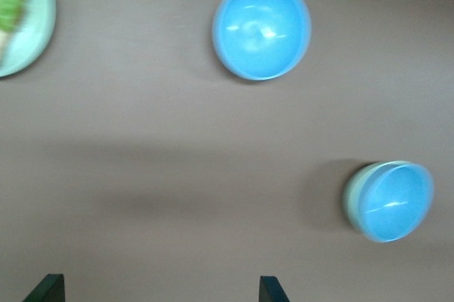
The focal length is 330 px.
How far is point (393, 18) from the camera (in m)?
0.533
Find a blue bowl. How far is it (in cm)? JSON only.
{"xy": [261, 20], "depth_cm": 50.3}
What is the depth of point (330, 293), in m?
0.632
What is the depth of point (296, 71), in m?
0.533
